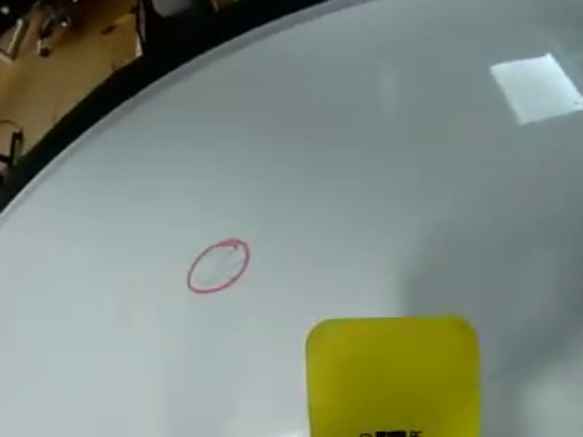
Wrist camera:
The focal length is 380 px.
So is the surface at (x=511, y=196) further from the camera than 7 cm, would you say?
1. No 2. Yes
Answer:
2
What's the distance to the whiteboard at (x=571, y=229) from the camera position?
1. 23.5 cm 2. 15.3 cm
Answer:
2
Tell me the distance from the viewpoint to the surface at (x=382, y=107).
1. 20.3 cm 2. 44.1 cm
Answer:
1
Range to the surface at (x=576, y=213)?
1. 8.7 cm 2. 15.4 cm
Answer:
2
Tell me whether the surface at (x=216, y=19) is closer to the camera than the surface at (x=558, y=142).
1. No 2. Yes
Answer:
1
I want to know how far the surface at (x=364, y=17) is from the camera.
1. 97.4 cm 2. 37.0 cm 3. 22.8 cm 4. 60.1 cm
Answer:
3
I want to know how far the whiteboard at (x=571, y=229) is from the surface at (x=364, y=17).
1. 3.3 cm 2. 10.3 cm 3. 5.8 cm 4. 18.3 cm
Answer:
4
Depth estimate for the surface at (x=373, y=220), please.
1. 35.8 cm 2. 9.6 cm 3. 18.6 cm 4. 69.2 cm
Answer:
3
